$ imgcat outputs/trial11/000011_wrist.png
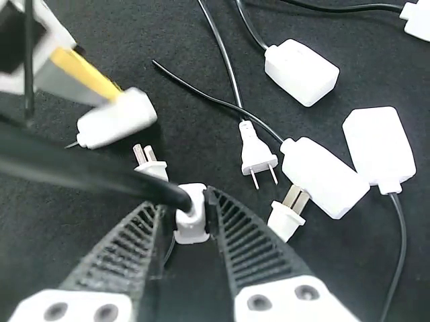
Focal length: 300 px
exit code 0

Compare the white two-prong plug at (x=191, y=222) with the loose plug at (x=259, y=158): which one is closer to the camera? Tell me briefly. The white two-prong plug is closer.
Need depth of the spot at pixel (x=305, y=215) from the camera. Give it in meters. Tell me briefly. Roughly 0.194 meters.
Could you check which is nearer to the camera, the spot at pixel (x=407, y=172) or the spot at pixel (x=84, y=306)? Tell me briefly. Pretty sure it's the spot at pixel (x=84, y=306).
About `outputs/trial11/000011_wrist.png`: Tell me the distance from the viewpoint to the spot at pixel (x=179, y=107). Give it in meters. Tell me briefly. Looks like 0.236 meters.
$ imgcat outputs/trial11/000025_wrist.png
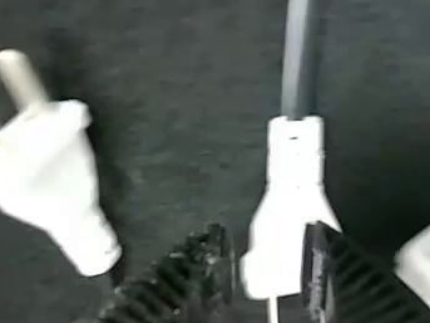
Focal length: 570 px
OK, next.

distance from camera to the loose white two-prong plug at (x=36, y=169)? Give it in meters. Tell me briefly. 0.116 meters from the camera.
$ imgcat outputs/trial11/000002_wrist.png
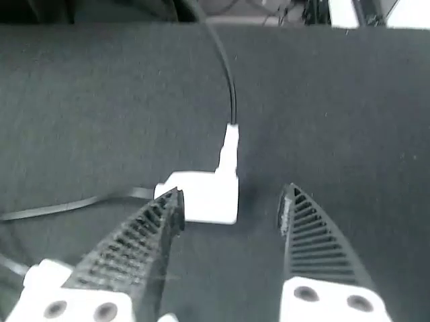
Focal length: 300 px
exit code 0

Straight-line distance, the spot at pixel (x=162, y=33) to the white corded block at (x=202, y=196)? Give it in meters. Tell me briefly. I'd say 0.167 meters.
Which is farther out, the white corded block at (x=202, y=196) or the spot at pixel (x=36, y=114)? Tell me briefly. The spot at pixel (x=36, y=114), by depth.
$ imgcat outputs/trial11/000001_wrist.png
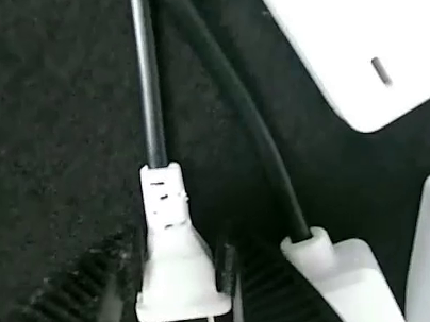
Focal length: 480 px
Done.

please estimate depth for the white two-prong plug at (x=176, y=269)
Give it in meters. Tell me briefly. Roughly 0.114 meters.
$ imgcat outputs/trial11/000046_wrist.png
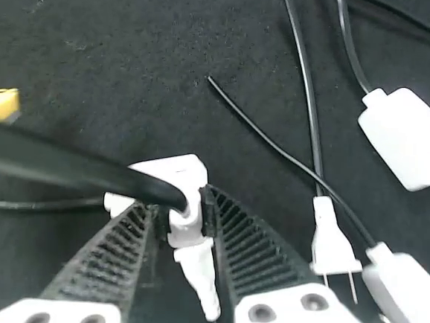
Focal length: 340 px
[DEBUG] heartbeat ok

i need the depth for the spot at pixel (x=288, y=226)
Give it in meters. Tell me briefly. Somewhere near 0.188 meters.
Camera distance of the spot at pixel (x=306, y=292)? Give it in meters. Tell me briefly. About 0.079 meters from the camera.
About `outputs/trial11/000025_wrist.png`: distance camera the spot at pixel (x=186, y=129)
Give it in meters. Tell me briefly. 0.117 meters or so.
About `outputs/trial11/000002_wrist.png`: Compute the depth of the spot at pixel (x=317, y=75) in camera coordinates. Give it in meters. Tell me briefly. Close to 0.250 meters.
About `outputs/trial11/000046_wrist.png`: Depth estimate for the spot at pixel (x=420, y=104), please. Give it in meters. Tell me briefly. Its depth is about 0.180 meters.
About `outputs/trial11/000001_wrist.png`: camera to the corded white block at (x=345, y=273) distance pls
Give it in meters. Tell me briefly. The depth is 0.112 meters.
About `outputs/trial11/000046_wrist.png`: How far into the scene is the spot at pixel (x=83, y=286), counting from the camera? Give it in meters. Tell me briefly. Depth: 0.082 meters.
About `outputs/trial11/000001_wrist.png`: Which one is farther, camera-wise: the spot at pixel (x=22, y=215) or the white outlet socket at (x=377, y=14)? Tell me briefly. The spot at pixel (x=22, y=215) lies farther out.
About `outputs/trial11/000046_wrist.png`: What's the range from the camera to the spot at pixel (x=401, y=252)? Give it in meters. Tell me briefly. Depth: 0.183 meters.
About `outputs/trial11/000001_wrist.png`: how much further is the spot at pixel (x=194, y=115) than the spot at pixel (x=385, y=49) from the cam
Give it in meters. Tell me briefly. About 0.025 meters further away.
